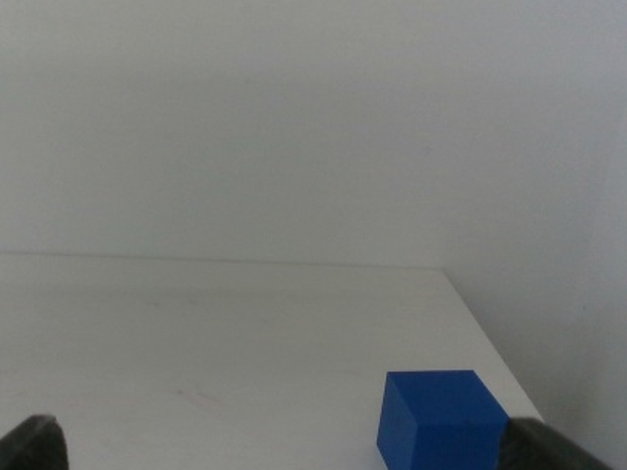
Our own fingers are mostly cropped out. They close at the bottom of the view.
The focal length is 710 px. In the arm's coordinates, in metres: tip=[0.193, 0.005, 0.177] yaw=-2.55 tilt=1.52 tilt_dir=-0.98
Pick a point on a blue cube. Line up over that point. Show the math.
Blue cube: pixel (444, 417)
Spot straight below the gripper: below the picture
Error right in the picture ≈ 0.102 m
Error up in the picture ≈ 0.206 m
Picture right, in the arm's axes = (cos(yaw), sin(yaw)) = (cos(-2.55), sin(-2.55)) = (-0.830, -0.558)
Picture up, in the arm's axes = (-sin(yaw), cos(yaw)) = (0.558, -0.830)
Move = error right * picture right + error up * picture up = 0.102 * (-0.830, -0.558) + 0.206 * (0.558, -0.830) = (0.030, -0.228) m
New position = tip + move = (0.193, 0.005) + (0.030, -0.228) = (0.223, -0.223) m
Distance to move = sqrt(0.030^2 + (-0.228)^2) = 0.230 m
Lined up already (within 0.02 m)? 0.230 >= 0.02, so no
